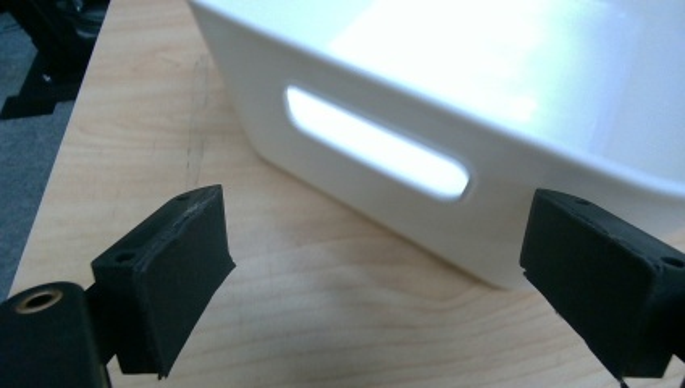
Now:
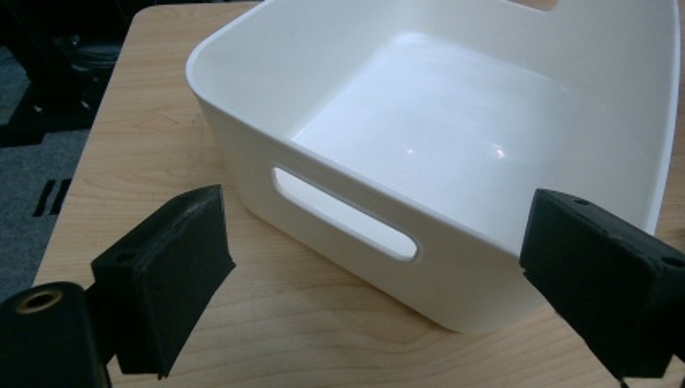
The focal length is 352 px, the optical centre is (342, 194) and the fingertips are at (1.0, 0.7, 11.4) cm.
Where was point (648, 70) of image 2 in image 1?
out of view
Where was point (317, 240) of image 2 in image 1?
[339, 185]
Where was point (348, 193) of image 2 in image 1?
[383, 110]
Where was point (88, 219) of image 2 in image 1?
[84, 169]
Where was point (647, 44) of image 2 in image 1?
out of view
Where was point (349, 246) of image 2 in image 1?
[378, 188]
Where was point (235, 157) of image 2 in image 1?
[241, 86]
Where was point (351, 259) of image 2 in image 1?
[379, 205]
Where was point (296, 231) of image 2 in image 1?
[314, 176]
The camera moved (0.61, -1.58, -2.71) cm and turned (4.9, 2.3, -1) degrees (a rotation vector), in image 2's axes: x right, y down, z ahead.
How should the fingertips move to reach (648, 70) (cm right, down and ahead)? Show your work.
In image 1: out of view, so can't triangulate
Depth by eye: about 22.3 cm
Right of the camera: about 19.6 cm
Down from the camera: about -8.0 cm
Offset = (right, down, depth) - fingertips = (19.6, -8.0, 22.3) - (1.0, 0.7, 11.4) = (18.6, -8.7, 10.9) cm
Between the fingers? no
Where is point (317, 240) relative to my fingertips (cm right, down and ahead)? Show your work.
In image 1: (339, 185)
Lens distortion: small
Corrected for the turn = (339, 185) rotated by (-4.9, -2.3, 1) degrees = (325, 215)
Parallax in y = 215 - 240 = -25 px
Pixels from centre = 215 - 194 = 21 px
Depth = (focal length * move down - pixels from centre * move ahead) / parallax = (352 * (-1.58) - 21 * (-2.71)) / (-25) = (-556.16 - (-56.91)) / (-25) = -499.25 / (-25) = 20.0 cm
Right of the camera = (x - centre x) * depth / focal length = (317 - 342) * 20.0 / 352 = -1.4 cm
Down from the camera = (y - centre y) * depth / focal length = (240 - 194) * 20.0 / 352 = 2.6 cm
Offset = (right, down, depth) - fingertips = (-1.4, 2.6, 20.0) - (1.0, 0.7, 11.4) = (-2.4, 1.9, 8.6) cm
Between the fingers? no
